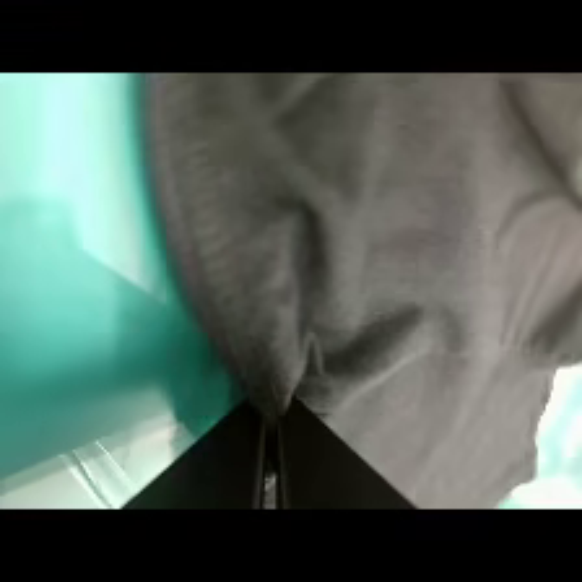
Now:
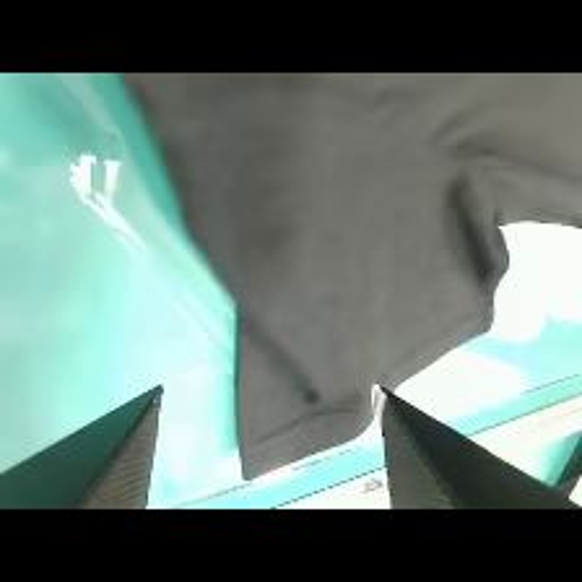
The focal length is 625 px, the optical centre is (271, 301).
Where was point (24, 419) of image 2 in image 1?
out of view
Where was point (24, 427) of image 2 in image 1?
out of view
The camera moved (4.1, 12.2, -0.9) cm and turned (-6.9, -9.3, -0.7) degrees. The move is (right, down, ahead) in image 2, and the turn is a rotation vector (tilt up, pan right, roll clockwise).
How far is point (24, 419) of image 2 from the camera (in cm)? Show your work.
Match in image 1: out of view, so can't triangulate
Depth ≈ 25.0 cm
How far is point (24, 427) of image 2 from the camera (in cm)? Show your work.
Match in image 1: out of view, so can't triangulate
Depth ≈ 25.2 cm
